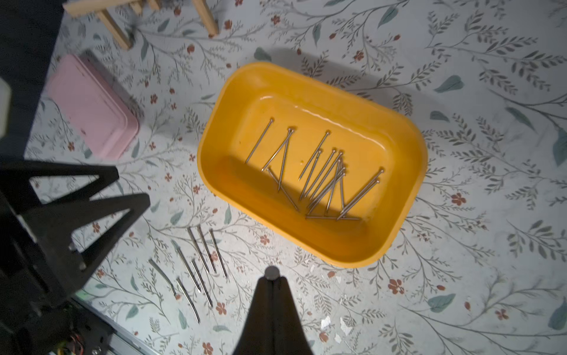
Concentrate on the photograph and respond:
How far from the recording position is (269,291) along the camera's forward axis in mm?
81

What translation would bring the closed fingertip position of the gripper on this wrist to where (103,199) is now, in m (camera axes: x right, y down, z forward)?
(-0.133, -0.032, 0.058)

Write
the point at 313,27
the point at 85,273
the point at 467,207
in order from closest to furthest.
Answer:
the point at 85,273 < the point at 467,207 < the point at 313,27

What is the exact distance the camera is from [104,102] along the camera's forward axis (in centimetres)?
34.7

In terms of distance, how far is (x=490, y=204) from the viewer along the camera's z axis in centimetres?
23.8

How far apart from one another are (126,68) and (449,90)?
529mm

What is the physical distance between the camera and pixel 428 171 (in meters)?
0.255

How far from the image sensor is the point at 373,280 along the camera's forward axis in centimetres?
26.4

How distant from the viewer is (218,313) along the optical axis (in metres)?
0.311

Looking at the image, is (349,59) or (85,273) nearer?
(85,273)

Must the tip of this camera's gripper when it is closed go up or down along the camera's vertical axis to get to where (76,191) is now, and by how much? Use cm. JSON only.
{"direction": "up", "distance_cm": 3.5}

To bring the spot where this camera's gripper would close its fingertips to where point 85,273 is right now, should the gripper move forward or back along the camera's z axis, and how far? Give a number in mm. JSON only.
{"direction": "forward", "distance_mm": 51}

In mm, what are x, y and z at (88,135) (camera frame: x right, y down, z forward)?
(-329, -63, 350)

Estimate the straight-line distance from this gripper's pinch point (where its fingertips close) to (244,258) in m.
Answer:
0.228

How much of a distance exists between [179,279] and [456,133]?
44.8 centimetres

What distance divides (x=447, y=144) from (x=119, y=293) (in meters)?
0.559

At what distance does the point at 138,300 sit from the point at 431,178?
48.8 centimetres

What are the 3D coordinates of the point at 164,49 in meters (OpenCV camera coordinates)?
(-0.200, -0.210, 0.359)

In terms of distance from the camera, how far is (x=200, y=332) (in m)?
0.316

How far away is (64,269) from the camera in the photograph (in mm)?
131

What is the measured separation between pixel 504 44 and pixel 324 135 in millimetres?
236

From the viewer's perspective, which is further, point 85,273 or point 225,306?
point 225,306

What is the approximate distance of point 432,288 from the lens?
0.248 metres

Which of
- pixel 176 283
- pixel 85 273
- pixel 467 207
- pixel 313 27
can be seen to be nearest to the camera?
pixel 85 273

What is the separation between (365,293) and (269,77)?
0.297 meters

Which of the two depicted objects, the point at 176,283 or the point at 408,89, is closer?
the point at 408,89

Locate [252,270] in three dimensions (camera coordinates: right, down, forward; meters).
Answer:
(-0.035, 0.137, 0.302)
